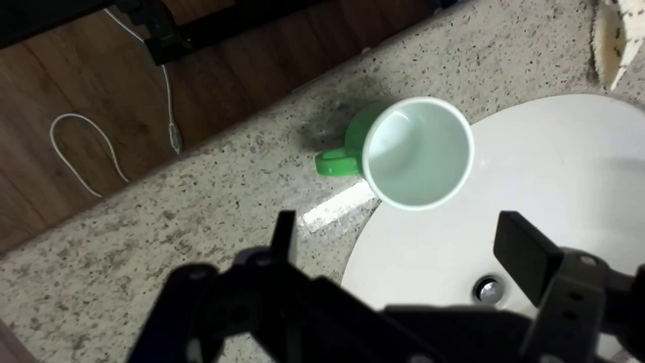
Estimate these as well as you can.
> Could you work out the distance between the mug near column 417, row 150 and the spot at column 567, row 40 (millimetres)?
approx. 178mm
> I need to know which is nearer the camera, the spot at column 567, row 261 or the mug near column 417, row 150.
the spot at column 567, row 261
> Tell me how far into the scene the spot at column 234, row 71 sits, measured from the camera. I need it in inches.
approx. 41.6in
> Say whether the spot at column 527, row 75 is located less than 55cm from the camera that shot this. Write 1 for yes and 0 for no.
1
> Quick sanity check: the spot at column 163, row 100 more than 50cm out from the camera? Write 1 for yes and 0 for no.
1
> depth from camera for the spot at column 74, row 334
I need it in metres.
approx. 0.317m
